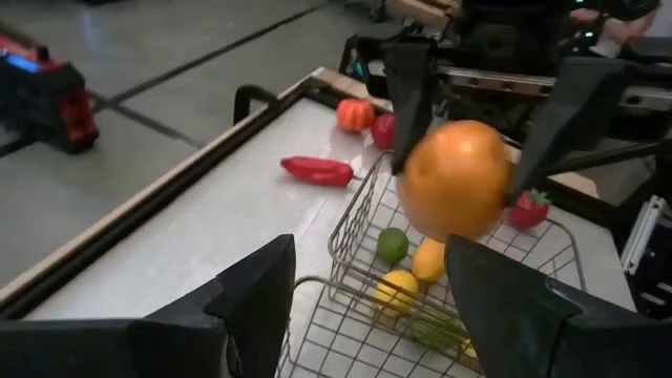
How wide do my fingers need to spread to hold the red pepper at x=313, y=169? (in centimeters) Answer: Somewhere near 4.3 centimetres.
How far from the camera would you say the red pepper at x=313, y=169 is? (in centimeters) Answer: 57.3 centimetres, roughly.
How far is the red pepper at x=313, y=169 away from the orange oval fruit at x=454, y=182? (in centimeters) Answer: The distance is about 43.1 centimetres.
